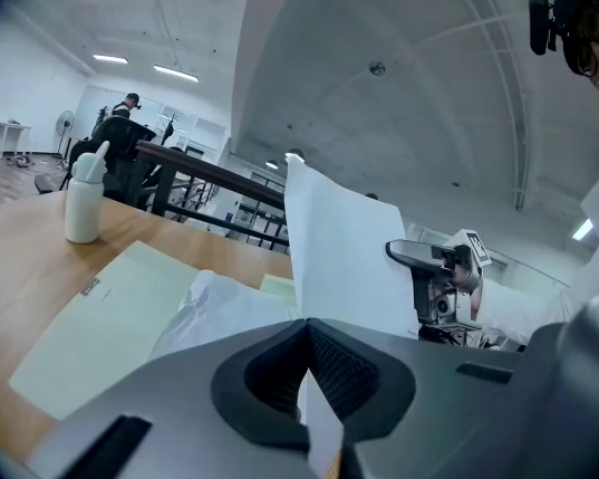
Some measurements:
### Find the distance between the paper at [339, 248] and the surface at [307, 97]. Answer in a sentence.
The actual distance between the paper at [339, 248] and the surface at [307, 97] is close to 4162 millimeters.

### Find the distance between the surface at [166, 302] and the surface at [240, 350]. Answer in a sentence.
The actual distance between the surface at [166, 302] and the surface at [240, 350] is close to 245 millimeters.

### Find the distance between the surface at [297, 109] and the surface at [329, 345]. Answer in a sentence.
The actual distance between the surface at [297, 109] and the surface at [329, 345] is close to 4603 millimeters.

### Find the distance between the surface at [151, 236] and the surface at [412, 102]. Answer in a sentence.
The actual distance between the surface at [151, 236] and the surface at [412, 102] is close to 3875 millimeters.

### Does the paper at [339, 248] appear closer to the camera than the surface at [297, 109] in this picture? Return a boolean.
true

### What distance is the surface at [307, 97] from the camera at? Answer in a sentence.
The surface at [307, 97] appears at a camera distance of 3002 millimeters.

